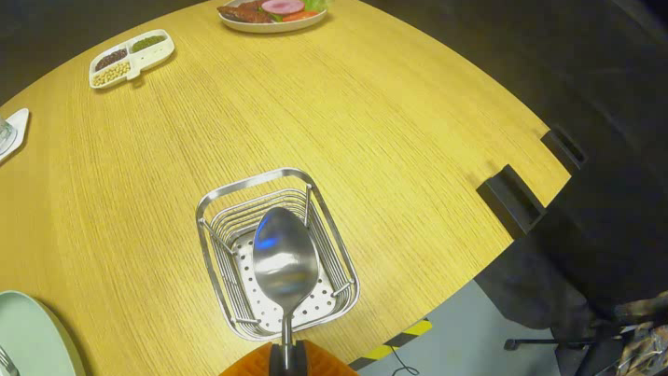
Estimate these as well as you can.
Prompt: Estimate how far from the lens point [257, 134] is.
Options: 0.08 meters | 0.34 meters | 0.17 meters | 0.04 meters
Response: 0.34 meters

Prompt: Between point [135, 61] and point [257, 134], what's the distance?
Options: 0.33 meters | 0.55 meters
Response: 0.33 meters

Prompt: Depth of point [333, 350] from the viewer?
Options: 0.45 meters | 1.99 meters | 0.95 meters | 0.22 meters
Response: 0.22 meters

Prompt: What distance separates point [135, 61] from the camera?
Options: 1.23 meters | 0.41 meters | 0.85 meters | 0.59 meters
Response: 0.41 meters

